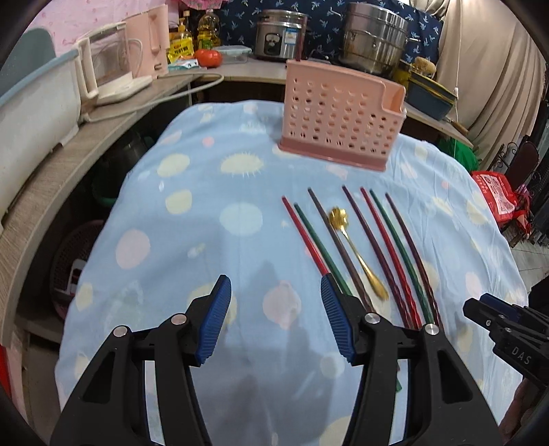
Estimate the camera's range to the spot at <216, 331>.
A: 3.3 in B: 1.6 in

A

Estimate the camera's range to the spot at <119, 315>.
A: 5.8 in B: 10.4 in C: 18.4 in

A

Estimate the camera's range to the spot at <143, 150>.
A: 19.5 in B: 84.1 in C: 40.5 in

A

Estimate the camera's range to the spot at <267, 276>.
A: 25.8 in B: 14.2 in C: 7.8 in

C

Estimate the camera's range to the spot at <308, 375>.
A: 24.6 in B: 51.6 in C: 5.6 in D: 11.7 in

C

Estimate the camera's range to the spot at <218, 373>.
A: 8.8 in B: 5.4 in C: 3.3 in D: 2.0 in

B

